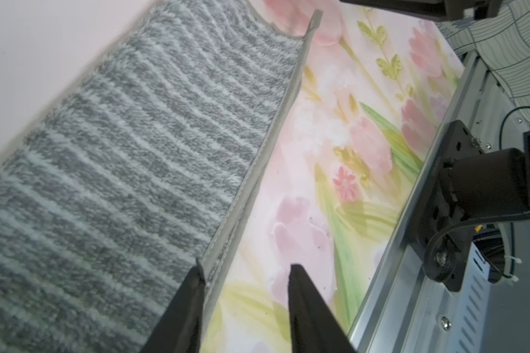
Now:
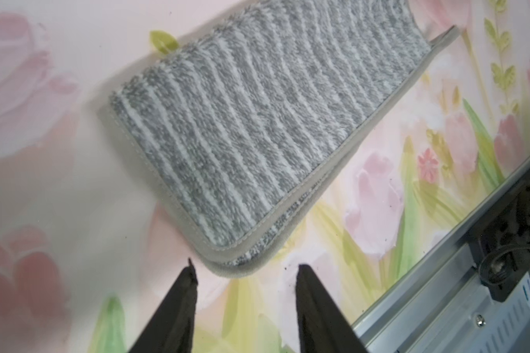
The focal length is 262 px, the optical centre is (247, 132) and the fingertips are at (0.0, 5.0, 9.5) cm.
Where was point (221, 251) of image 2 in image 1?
out of view
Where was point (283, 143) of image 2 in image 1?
[165, 228]
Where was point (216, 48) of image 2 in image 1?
[26, 167]
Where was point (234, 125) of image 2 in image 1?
[90, 241]
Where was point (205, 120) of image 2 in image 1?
[42, 258]
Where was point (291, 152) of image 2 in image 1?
[177, 233]
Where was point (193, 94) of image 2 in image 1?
[8, 237]
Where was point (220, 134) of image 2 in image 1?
[71, 263]
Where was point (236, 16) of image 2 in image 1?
[51, 114]
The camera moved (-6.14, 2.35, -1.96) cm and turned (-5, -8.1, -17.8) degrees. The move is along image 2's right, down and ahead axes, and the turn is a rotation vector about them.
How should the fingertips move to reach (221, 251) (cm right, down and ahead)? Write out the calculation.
In image 1: out of view, so can't triangulate
Estimated depth: about 15.0 cm
Right of the camera: about -1.5 cm
Down from the camera: about 6.4 cm
From the fingertips = (right, down, depth) - fingertips = (-1.5, 6.4, 15.0) - (0.0, 5.0, 9.5) = (-1.5, 1.4, 5.5) cm
If I closed now, would that point be between the fingertips? no
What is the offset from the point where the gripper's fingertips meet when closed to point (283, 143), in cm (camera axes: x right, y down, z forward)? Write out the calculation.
In image 1: (165, 228)
Lens distortion: small
Corrected for the turn = (165, 228) rotated by (5, 8.1, 17.8) degrees = (185, 178)
Parallax in x = 185 - 283 = -98 px
Pixels from centre = 185 - 247 = -62 px
Depth = (focal length * move right - pixels from centre * move ahead) / parallax = (262 * (-6.14) - (-62) * (-1.96)) / (-98) = (-1608.68 - 121.52) / (-98) = -1730.2 / (-98) = 17.7 cm
Right of the camera = (x - centre x) * depth / focal length = (283 - 247) * 17.7 / 262 = 2.4 cm
Down from the camera = (y - centre y) * depth / focal length = (143 - 132) * 17.7 / 262 = 0.7 cm
From the fingertips = (right, down, depth) - fingertips = (2.4, 0.7, 17.7) - (0.0, 5.0, 9.5) = (2.4, -4.3, 8.2) cm
If I closed now, would that point be between the fingertips? no
